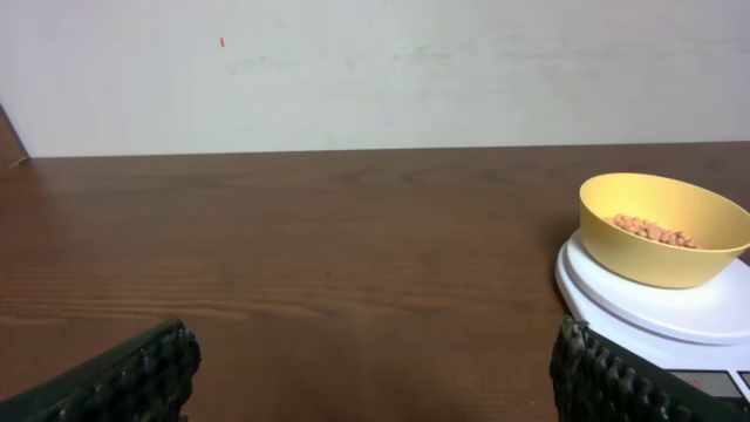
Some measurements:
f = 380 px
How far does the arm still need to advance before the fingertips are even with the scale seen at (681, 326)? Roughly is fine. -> 0.13 metres.
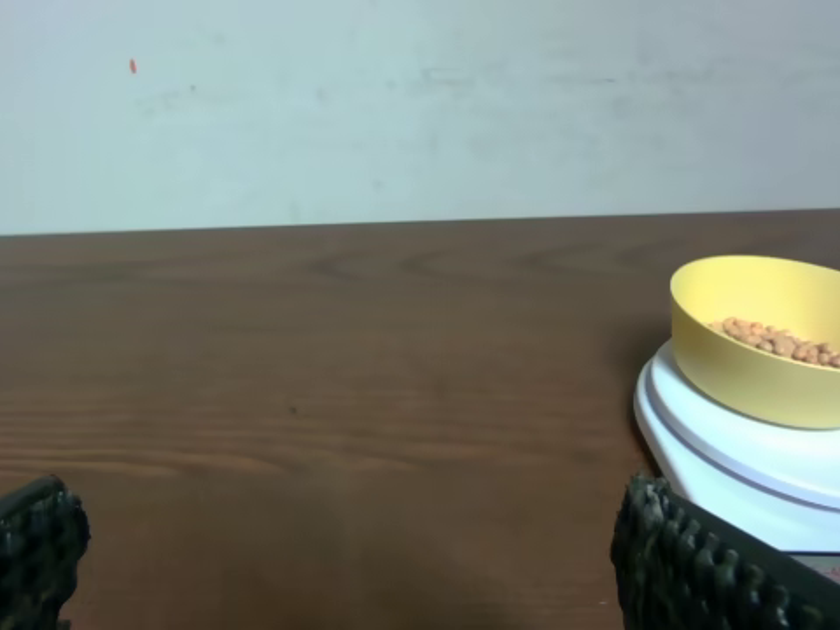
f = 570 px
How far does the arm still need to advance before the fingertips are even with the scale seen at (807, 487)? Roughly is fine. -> 0.13 metres.
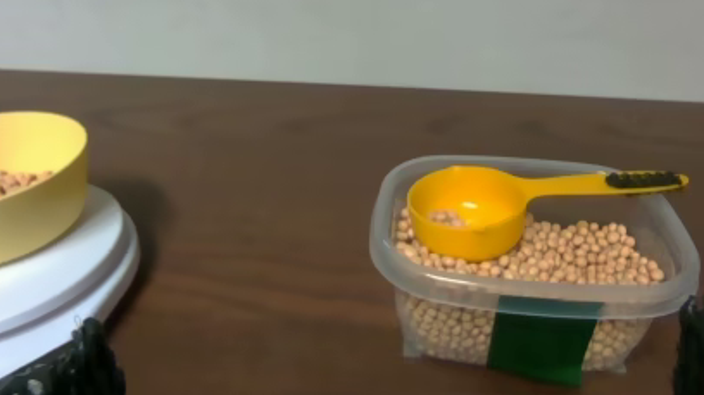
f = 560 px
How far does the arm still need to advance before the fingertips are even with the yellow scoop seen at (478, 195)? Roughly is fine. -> 0.22 metres.
